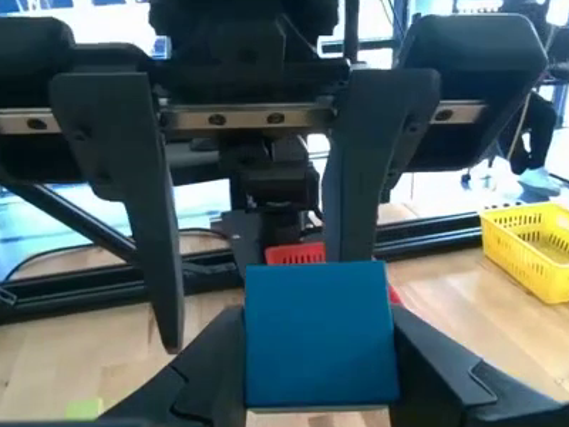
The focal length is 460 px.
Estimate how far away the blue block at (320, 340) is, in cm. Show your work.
Physical span: about 2.9 cm
Edges: (317, 264), (323, 407)
Span in the image = sqrt((323 - 317)^2 + (407 - 264)^2) = 143 px
Distance = focal length * physical span / span in the image = 460 * 2.9 / 143 = 9.3 cm
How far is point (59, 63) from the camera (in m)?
0.147
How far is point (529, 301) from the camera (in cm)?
51.0
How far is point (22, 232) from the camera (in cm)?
279.5
